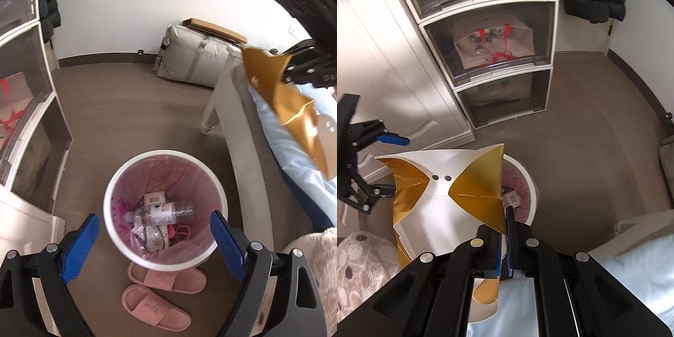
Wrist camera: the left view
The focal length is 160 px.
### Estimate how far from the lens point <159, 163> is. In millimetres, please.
376 millimetres

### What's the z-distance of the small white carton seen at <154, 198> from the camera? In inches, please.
19.6 inches

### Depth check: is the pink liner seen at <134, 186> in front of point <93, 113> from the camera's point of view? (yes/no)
Yes

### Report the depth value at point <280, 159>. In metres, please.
0.216 metres

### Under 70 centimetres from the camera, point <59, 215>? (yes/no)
Yes

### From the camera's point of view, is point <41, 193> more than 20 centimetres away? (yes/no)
Yes

